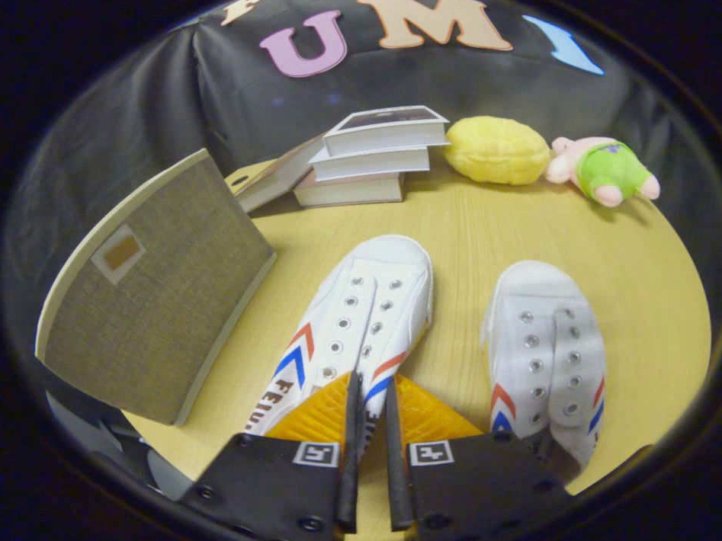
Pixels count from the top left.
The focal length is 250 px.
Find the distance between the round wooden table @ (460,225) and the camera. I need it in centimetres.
26.9

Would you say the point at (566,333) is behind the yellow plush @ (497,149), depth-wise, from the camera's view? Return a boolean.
false

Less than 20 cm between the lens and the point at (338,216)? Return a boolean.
false

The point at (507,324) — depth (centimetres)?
13.2

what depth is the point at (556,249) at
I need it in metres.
0.209

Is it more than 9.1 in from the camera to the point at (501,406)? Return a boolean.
false

